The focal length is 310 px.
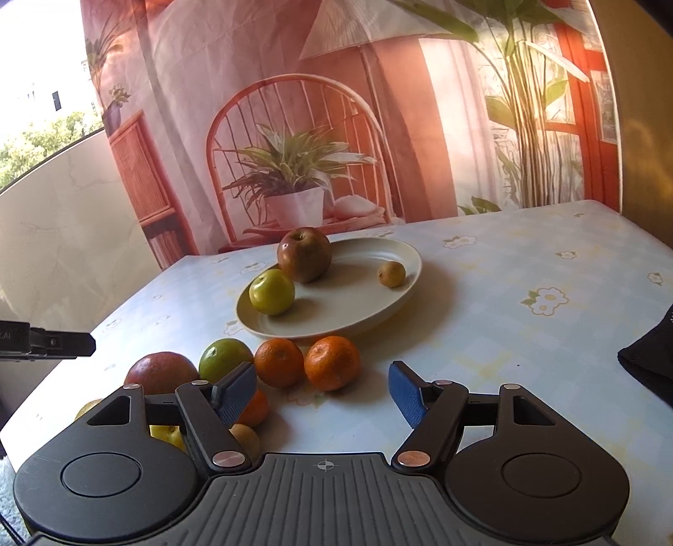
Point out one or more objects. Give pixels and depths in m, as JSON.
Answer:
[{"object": "small brown fruit", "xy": [391, 274], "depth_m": 0.298}, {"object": "green fruit", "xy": [223, 357], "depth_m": 0.223}, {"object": "dark red apple", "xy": [303, 253], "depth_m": 0.344}, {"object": "green apple", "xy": [272, 292], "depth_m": 0.309}, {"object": "cream plate", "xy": [349, 310], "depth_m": 0.297}]

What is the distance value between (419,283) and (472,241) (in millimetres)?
112

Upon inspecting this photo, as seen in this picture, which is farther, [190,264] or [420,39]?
[190,264]

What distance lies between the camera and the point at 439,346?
224 millimetres

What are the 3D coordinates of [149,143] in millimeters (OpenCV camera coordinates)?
(-440, -383, 646)

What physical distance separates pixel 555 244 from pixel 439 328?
0.663ft

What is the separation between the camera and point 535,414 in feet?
0.22

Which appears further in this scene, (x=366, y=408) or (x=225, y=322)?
(x=225, y=322)

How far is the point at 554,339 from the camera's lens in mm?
184

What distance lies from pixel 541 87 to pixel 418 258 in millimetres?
453

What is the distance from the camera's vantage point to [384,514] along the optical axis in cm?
4.2

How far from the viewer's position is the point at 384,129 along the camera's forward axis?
0.51 meters

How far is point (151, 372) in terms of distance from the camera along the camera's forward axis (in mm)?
200

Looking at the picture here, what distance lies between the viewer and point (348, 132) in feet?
1.74

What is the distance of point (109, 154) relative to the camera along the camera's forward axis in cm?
82.6

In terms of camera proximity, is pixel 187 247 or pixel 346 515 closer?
pixel 346 515

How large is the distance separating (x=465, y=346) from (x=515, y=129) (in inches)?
18.42

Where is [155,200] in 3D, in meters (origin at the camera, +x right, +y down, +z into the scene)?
(-0.456, -0.253, 0.744)
